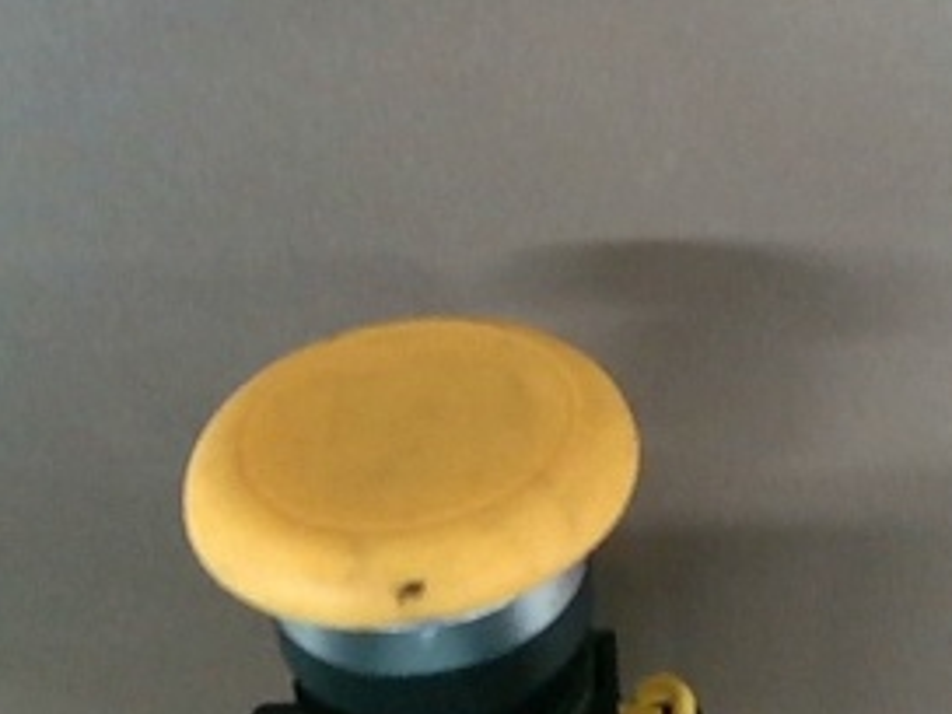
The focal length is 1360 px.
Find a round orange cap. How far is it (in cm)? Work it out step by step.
Pixel: (414, 470)
Endpoints: (182, 510), (637, 434)
Span in the image = sqrt((637 - 182)^2 + (510 - 434)^2) = 461 px
True span: about 4.0 cm
Depth = focal length * true span / span in the image = 1360 * 4.0 / 461 = 11.8 cm
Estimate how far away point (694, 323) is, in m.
0.15
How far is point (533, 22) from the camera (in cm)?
14.0
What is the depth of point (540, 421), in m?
0.12
